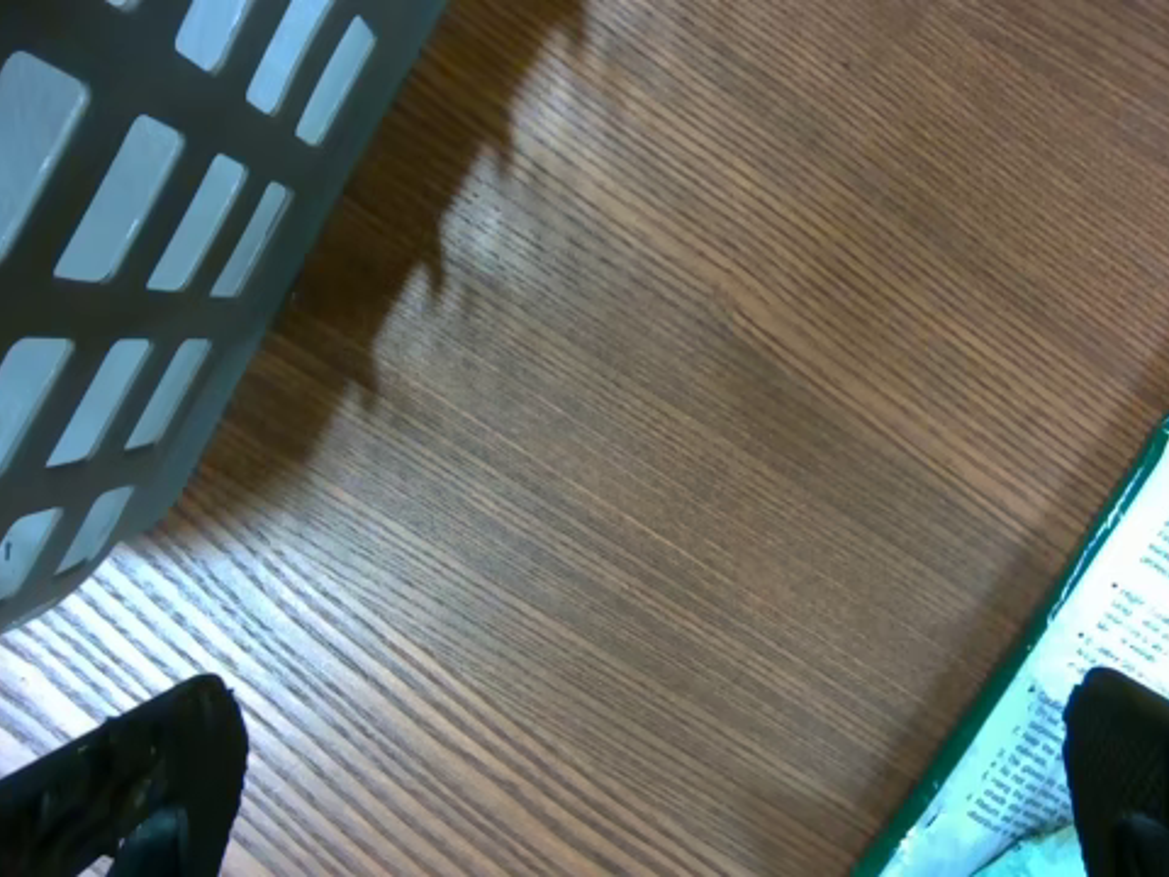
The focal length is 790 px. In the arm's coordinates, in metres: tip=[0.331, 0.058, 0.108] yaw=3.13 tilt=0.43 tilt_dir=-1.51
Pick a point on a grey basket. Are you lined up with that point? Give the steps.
Grey basket: at (122, 137)
Spot straight below the gripper: (670, 553)
Error right in the picture ≈ -0.086 m
Error up in the picture ≈ 0.080 m
Picture right, in the arm's axes = (cos(yaw), sin(yaw)) = (cos(3.13), sin(3.13)) = (-1.000, 0.012)
Picture up, in the arm's axes = (-sin(yaw), cos(yaw)) = (-0.012, -1.000)
Move = error right × picture right + error up × picture up = -0.086 × (-1.000, 0.012) + 0.080 × (-0.012, -1.000) = (0.085, -0.081) m
New position = tip + move = (0.331, 0.058) + (0.085, -0.081) = (0.416, -0.023) m
Length of the move = √(0.085² + (-0.081)²) = 0.117 m
Lined up (within 0.02 m)? 0.117 ≥ 0.02, so no
